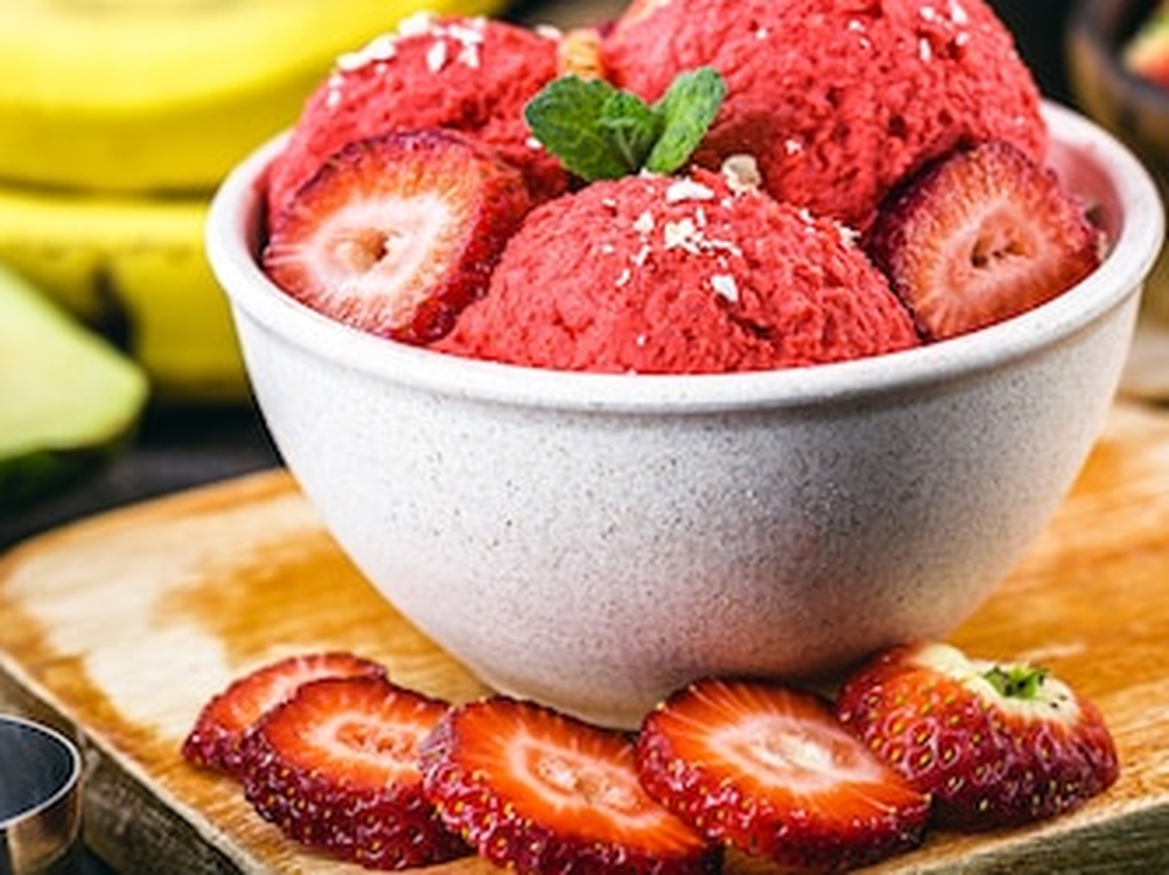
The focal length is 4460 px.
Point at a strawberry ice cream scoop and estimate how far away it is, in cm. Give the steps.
Location: (680, 285)
Endpoints: (491, 285), (890, 285)
Size in the image = 890 - 491 = 399 px
Physical size ≈ 5.3 cm
Depth = focal length · physical size / size in the image = 4460 · 5.3 / 399 = 59.2 cm
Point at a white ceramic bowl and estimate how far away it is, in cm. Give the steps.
Location: (691, 477)
Endpoints: (313, 498), (1097, 435)
Size in the image = √((1097 - 313)² + (498 - 435)²) = 787 px
Physical size ≈ 10.6 cm
Depth = focal length · physical size / size in the image = 4460 · 10.6 / 787 = 60.1 cm
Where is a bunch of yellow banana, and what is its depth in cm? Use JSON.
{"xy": [22, 43], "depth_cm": 80.2}
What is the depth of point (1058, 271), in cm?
61.0
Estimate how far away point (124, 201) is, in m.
0.80
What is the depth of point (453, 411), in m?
0.59
